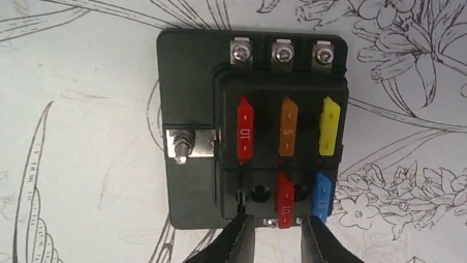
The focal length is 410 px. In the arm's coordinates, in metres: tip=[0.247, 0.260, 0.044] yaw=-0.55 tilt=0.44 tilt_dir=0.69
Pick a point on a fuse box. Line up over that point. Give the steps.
Fuse box: pixel (249, 142)
Spot straight below the gripper: (263, 205)
Offset right in the image ≈ -0.005 m
Offset up in the image ≈ 0.027 m
Image right, in the arm's axes = (cos(yaw), sin(yaw)) = (cos(-0.55), sin(-0.55)) = (0.853, -0.523)
Image up, in the arm's axes = (-sin(yaw), cos(yaw)) = (0.523, 0.853)
Move = offset right × image right + offset up × image up = -0.005 × (0.853, -0.523) + 0.027 × (0.523, 0.853) = (0.010, 0.026) m
Goal = tip + move = (0.247, 0.260) + (0.010, 0.026) = (0.257, 0.286) m
Length of the move = √(0.010² + 0.026²) = 0.028 m
Already lined up (within 0.02 m)? 0.028 ≥ 0.02, so no
